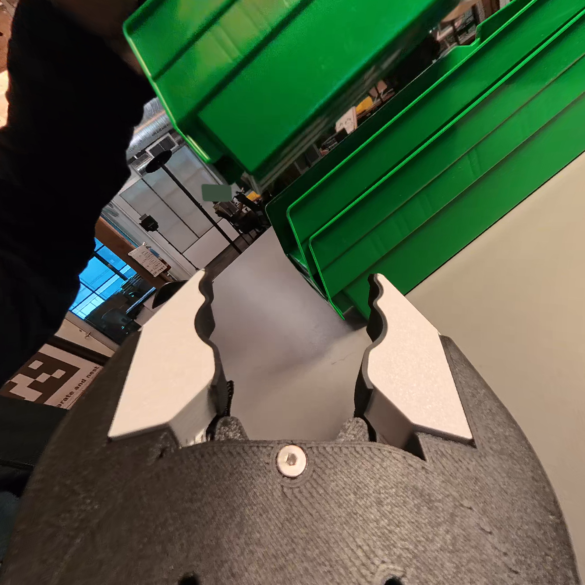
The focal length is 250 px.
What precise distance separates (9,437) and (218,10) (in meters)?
0.356

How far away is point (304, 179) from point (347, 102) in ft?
0.244

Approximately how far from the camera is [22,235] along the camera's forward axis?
0.257 metres

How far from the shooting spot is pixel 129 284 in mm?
4636

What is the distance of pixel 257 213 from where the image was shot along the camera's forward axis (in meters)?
3.933

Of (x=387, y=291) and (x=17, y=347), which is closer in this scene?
(x=387, y=291)

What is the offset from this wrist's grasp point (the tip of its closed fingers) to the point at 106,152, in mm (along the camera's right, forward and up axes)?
(-185, 94, 126)

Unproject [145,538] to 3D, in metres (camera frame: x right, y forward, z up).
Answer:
(-0.024, 0.041, -0.041)

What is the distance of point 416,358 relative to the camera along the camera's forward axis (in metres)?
0.079

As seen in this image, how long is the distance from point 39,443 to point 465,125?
43.9 cm

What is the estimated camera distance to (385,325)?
9.3cm

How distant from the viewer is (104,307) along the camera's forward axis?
4.450m

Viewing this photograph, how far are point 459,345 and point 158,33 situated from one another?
0.849ft

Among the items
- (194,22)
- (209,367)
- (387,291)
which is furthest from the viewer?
(194,22)

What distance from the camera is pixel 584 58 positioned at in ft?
0.567

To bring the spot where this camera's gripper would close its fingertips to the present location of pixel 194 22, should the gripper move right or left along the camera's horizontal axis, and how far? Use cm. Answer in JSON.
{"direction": "left", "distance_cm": 5.4}

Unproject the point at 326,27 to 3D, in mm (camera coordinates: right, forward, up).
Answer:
(20, 144, 155)

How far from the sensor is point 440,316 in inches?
7.23

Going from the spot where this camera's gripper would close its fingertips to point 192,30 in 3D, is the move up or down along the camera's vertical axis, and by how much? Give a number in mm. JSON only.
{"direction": "up", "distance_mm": 134}

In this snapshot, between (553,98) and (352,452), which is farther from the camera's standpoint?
(553,98)

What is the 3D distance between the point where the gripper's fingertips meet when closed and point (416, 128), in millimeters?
125

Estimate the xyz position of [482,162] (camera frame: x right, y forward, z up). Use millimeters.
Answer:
(142, 184, 97)

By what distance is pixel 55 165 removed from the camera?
238 mm

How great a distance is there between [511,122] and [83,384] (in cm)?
84.8

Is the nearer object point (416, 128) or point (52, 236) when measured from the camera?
point (416, 128)

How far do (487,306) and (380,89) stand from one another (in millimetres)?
5410

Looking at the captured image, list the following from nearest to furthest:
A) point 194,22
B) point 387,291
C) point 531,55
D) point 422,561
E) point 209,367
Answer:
point 422,561, point 209,367, point 387,291, point 194,22, point 531,55
